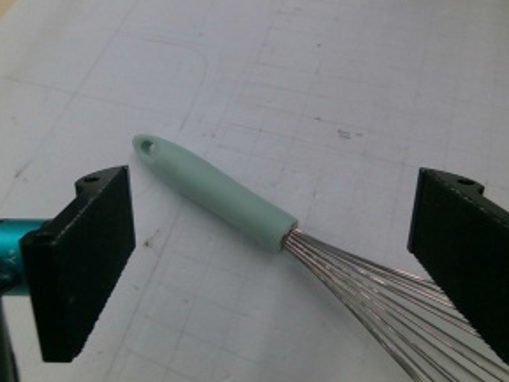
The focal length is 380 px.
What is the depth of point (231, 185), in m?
0.225
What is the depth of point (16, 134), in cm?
29.5
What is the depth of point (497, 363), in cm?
18.4
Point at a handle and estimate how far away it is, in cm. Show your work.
Pixel: (213, 192)
Opposite edges: (201, 204), (221, 172)
Size in the image = sqrt((221 - 201)^2 + (204 - 172)^2) = 38 px
Real size: about 2.3 cm
Distance = focal length * real size / size in the image = 380 * 2.3 / 38 = 23.0 cm
